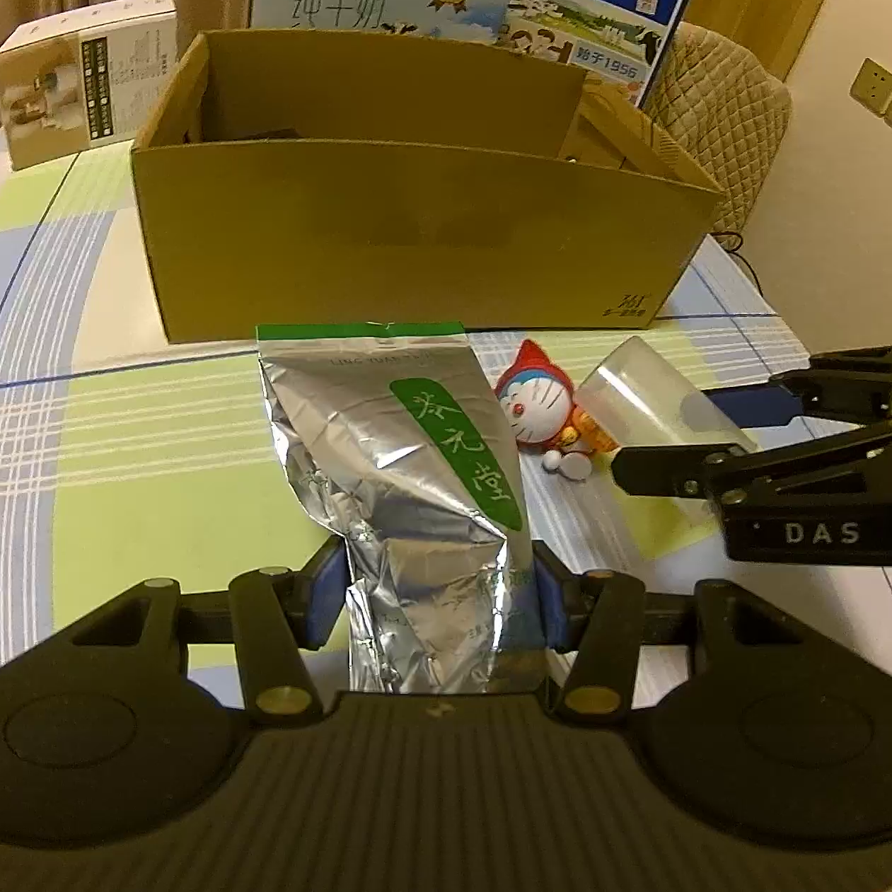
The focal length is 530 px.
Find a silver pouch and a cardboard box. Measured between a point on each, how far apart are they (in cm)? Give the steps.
Silver pouch: pixel (397, 468), depth ≈ 13.6 cm
Cardboard box: pixel (411, 256), depth ≈ 26.8 cm
Gap across the image ≈ 9.9 cm
Depth gap = 26.8 - 13.6 = 13.2 cm
Straight-line distance = √(gap across the image² + depth gap²) = √(9.9² + 13.2²) = 16.5 cm
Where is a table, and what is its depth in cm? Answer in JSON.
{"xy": [15, 426], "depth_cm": 22.5}
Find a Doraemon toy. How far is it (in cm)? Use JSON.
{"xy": [535, 415], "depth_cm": 26.2}
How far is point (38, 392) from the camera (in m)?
0.240
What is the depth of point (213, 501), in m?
0.233
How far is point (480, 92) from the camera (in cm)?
38.5
